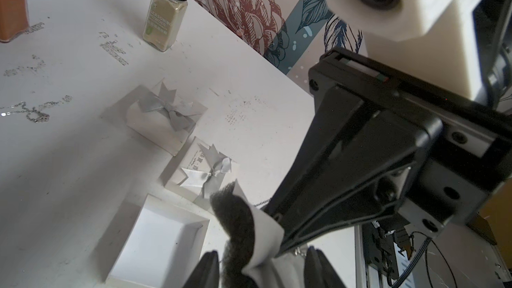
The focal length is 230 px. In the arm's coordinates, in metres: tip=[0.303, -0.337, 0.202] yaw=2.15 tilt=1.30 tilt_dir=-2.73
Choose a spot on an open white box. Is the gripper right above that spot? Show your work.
Open white box: pixel (156, 244)
Where the gripper would land: (262, 259)
Offset right in the image ~ -0.018 m
Offset up in the image ~ 0.060 m
Image right, in the arm's axes = (cos(yaw), sin(yaw)) = (cos(2.15), sin(2.15)) = (-0.547, 0.837)
Image up, in the arm's axes = (-sin(yaw), cos(yaw)) = (-0.837, -0.547)
Move = offset right * image right + offset up * image up = -0.018 * (-0.547, 0.837) + 0.060 * (-0.837, -0.547) = (-0.040, -0.048) m
New position = tip + move = (0.303, -0.337) + (-0.040, -0.048) = (0.263, -0.385) m
Length of the move = sqrt((-0.040)**2 + (-0.048)**2) = 0.062 m
Lined up (within 0.02 m)? 0.062 >= 0.02, so no
